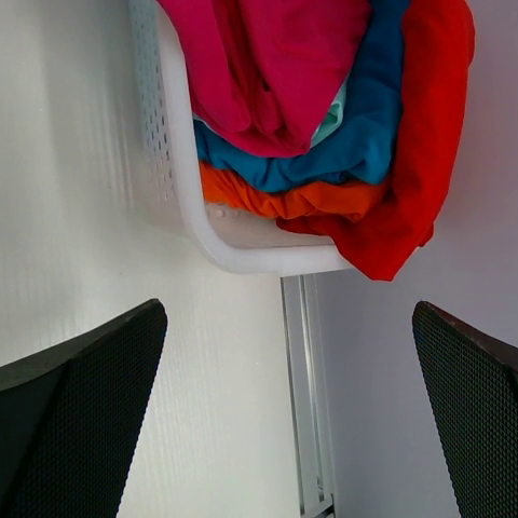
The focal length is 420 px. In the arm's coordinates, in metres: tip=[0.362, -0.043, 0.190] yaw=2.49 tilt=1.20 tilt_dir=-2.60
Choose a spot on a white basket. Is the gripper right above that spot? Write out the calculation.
White basket: pixel (269, 248)
Where the gripper would land: (104, 319)
Offset right in the image ≈ 0.054 m
Offset up in the image ≈ 0.040 m
Image right, in the arm's axes = (cos(yaw), sin(yaw)) = (cos(2.49), sin(2.49)) = (-0.795, 0.606)
Image up, in the arm's axes = (-sin(yaw), cos(yaw)) = (-0.606, -0.795)
Move = offset right · image right + offset up · image up = 0.054 · (-0.795, 0.606) + 0.040 · (-0.606, -0.795) = (-0.067, 0.001) m
New position = tip + move = (0.362, -0.043) + (-0.067, 0.001) = (0.295, -0.042) m
Distance to move = √((-0.067)² + 0.001²) = 0.067 m
Lined up (within 0.02 m)? 0.067 ≥ 0.02, so no
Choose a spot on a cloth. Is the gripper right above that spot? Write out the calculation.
Cloth: pixel (269, 62)
Where the gripper would land: (104, 319)
Offset right in the image ≈ 0.033 m
Offset up in the image ≈ 0.141 m
Image right, in the arm's axes = (cos(yaw), sin(yaw)) = (cos(2.49), sin(2.49)) = (-0.795, 0.606)
Image up, in the arm's axes = (-sin(yaw), cos(yaw)) = (-0.606, -0.795)
Move = offset right · image right + offset up · image up = 0.033 · (-0.795, 0.606) + 0.141 · (-0.606, -0.795) = (-0.112, -0.092) m
New position = tip + move = (0.362, -0.043) + (-0.112, -0.092) = (0.250, -0.135) m
Distance to move = √((-0.112)² + (-0.092)²) = 0.145 m
Lined up (within 0.02 m)? 0.145 ≥ 0.02, so no
